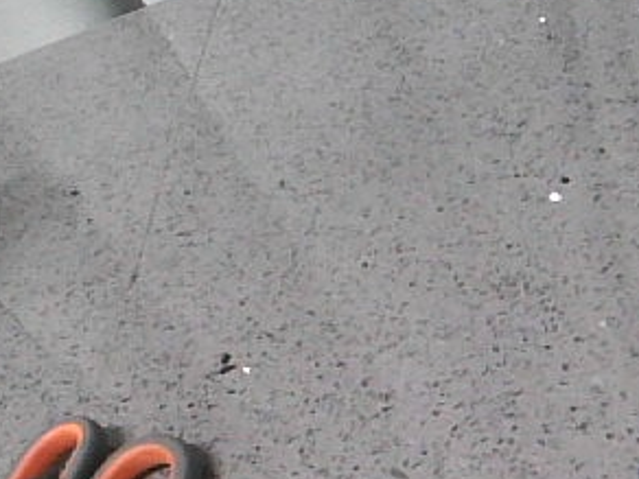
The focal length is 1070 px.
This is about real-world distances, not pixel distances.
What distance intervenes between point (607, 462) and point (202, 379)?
5.96 inches

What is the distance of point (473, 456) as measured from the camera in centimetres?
29.6

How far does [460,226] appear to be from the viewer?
36.8cm

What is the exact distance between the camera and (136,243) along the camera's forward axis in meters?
0.456

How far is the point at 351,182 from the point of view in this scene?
16.38 inches

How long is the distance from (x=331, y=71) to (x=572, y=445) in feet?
0.814

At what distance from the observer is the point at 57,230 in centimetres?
49.4

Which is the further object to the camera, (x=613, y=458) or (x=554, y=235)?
(x=554, y=235)

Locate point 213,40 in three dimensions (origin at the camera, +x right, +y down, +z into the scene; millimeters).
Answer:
(-55, -103, 560)

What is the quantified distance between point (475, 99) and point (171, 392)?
0.163 metres

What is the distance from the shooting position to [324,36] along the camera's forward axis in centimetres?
51.2

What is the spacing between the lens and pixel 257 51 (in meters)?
0.532

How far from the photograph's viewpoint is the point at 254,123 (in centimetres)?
48.3

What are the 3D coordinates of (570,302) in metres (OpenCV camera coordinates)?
(0.076, 0.019, 0.320)

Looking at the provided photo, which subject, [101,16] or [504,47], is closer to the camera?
[504,47]

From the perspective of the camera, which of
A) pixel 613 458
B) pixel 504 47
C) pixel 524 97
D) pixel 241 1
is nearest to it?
pixel 613 458

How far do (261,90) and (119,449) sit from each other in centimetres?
20.5

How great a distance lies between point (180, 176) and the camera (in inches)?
18.87

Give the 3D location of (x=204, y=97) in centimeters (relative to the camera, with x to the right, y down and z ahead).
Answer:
(-5.5, -6.9, 52.2)

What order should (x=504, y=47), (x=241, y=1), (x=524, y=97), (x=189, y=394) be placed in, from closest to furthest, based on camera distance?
(x=189, y=394) < (x=524, y=97) < (x=504, y=47) < (x=241, y=1)

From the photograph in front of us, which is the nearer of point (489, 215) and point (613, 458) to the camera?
point (613, 458)

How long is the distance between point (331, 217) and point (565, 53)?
0.111 meters

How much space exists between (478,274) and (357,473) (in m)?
0.079
